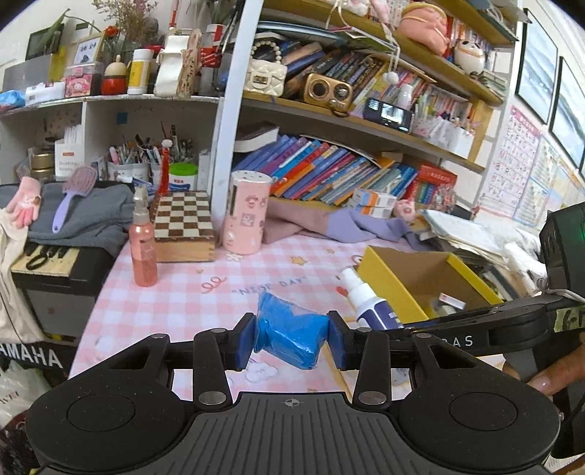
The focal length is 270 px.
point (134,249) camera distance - 15 in
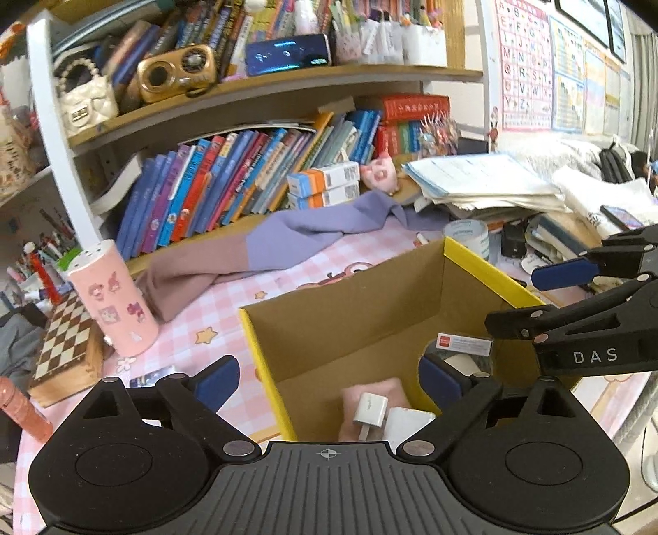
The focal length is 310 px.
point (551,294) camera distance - 16 in
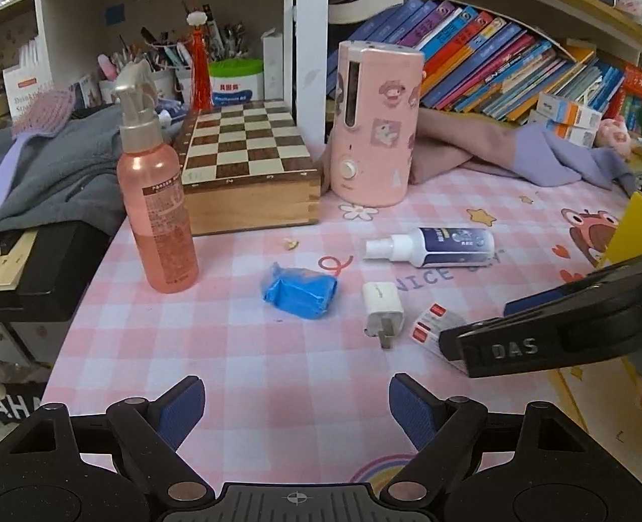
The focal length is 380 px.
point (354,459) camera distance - 7 in
